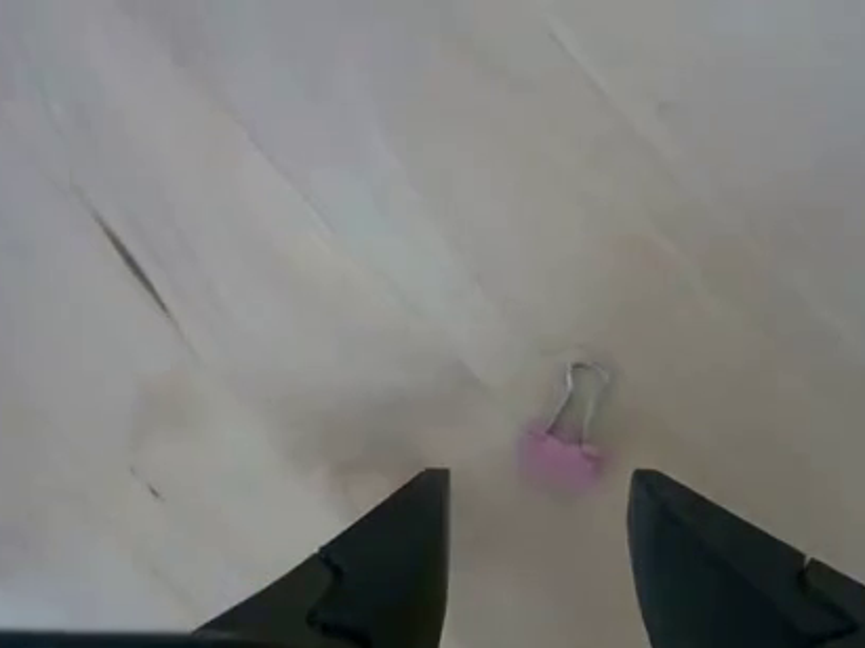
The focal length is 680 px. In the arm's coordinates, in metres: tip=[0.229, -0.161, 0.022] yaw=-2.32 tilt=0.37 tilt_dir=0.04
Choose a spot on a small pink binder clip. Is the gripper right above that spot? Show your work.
Small pink binder clip: pixel (562, 455)
Going straight down, the gripper lands at: (573, 460)
Offset right in the picture: about -0.003 m
Offset up in the picture: about 0.002 m
Picture right, in the arm's axes = (cos(yaw), sin(yaw)) = (cos(-2.32), sin(-2.32)) = (-0.681, -0.732)
Picture up, in the arm's axes = (-sin(yaw), cos(yaw)) = (0.732, -0.681)
Move = offset right * picture right + offset up * picture up = -0.003 * (-0.681, -0.732) + 0.002 * (0.732, -0.681) = (0.004, 0.001) m
New position = tip + move = (0.229, -0.161) + (0.004, 0.001) = (0.233, -0.160) m
Length of the move = sqrt(0.004^2 + 0.001^2) = 0.004 m
Lined up (within 0.02 m)? 0.004 < 0.02, so yes
